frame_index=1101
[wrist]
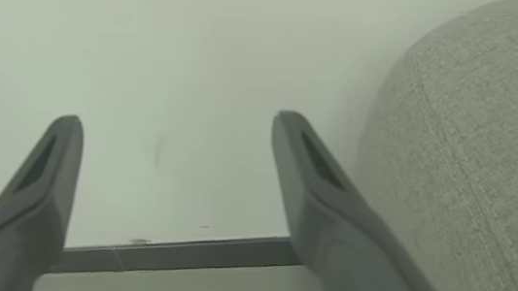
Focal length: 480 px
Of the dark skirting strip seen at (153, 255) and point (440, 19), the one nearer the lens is point (440, 19).
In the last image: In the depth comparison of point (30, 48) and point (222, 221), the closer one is point (30, 48).
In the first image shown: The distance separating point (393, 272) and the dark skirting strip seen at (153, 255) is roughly 53 cm.
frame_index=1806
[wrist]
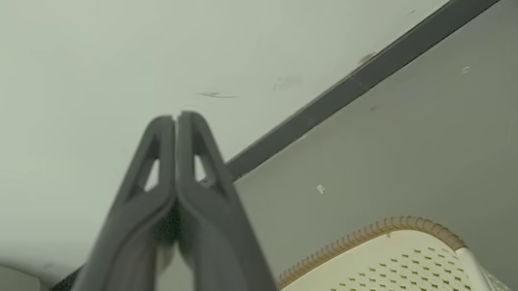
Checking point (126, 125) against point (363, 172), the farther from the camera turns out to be point (126, 125).
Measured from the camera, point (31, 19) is 57 cm away.
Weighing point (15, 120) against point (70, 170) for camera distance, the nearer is point (15, 120).
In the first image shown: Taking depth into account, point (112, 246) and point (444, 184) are 44 cm apart.
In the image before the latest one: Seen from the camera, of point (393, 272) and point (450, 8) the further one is point (450, 8).
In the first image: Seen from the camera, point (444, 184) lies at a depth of 23 cm.
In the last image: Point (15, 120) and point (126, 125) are 18 cm apart.
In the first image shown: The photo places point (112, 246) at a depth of 57 cm.
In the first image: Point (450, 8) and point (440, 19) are 1 cm apart.
